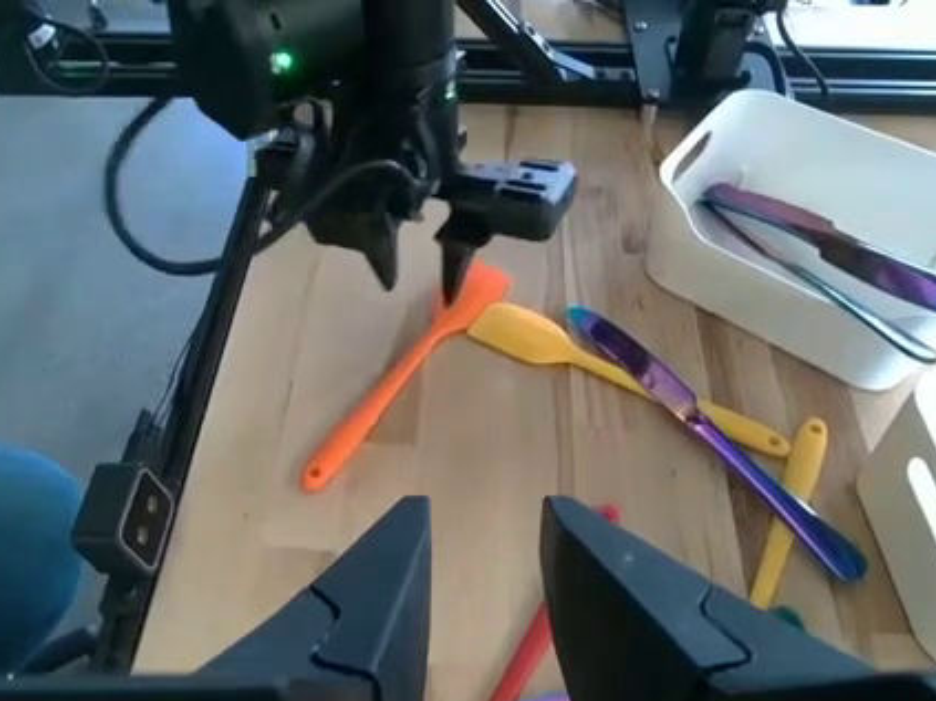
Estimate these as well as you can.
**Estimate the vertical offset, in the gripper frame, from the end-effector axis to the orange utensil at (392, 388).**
3.8 in down

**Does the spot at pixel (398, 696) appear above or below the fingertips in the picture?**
below

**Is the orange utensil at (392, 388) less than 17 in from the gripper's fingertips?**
yes

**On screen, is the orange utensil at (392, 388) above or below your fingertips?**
above

